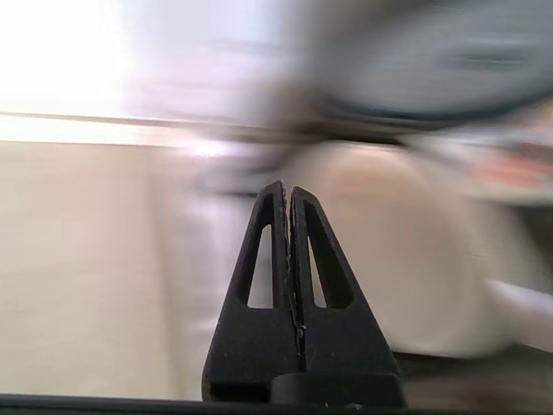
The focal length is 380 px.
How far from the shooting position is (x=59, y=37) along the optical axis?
0.43 meters

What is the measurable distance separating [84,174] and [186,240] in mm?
180

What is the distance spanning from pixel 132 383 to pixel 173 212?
0.23m

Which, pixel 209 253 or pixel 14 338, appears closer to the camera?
pixel 14 338

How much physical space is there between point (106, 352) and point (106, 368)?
17 millimetres

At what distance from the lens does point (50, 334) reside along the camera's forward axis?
39.5cm

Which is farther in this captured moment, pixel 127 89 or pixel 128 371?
pixel 127 89

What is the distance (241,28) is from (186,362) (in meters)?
0.41

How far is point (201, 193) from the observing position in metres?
0.58

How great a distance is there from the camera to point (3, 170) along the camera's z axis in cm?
48.7

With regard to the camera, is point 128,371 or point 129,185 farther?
point 129,185

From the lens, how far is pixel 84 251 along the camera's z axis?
46.0 centimetres

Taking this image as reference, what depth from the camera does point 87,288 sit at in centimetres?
43.6

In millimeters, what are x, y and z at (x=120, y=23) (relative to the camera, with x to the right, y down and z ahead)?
(-186, -219, 432)

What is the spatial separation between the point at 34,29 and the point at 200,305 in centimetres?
38.3

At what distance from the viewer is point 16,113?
1.595ft

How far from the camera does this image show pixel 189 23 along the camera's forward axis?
17.87 inches

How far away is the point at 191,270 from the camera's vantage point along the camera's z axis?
1.621 feet

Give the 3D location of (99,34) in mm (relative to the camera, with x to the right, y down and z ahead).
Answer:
(-214, -209, 436)

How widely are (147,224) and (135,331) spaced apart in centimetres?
15.0

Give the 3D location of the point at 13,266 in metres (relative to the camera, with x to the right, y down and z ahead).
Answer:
(-0.316, 0.070, 0.422)
